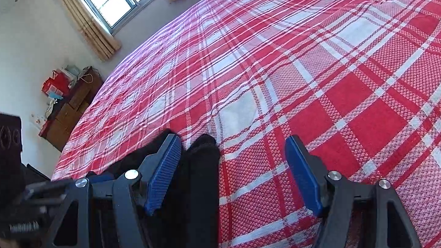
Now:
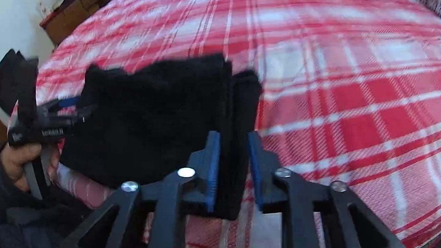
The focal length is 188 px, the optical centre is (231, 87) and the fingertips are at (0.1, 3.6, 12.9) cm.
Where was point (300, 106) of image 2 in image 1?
[260, 156]
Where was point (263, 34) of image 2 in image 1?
[217, 87]
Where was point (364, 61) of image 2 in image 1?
[319, 67]
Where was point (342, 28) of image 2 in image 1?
[290, 42]
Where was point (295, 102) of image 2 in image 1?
[255, 154]
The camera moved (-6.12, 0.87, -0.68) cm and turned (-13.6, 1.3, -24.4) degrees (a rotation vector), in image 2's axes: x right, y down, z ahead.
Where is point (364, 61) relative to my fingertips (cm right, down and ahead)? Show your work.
Match in image 1: (319, 67)
Lens distortion: too large to triangulate
Depth ≈ 17.5 cm
Right of the camera ≈ 15.3 cm
Down from the camera ≈ -3.0 cm
Offset = (right, down, depth) - fingertips = (15.3, -3.0, 17.5) - (0.1, 3.6, 12.9) = (15.2, -6.6, 4.6) cm
Between the fingers? no
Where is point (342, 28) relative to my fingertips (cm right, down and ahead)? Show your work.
Match in image 1: (290, 42)
Lens distortion: too large to triangulate
Depth ≈ 24.3 cm
Right of the camera ≈ 17.1 cm
Down from the camera ≈ -9.0 cm
Offset = (right, down, depth) - fingertips = (17.1, -9.0, 24.3) - (0.1, 3.6, 12.9) = (17.0, -12.6, 11.4) cm
Between the fingers? no
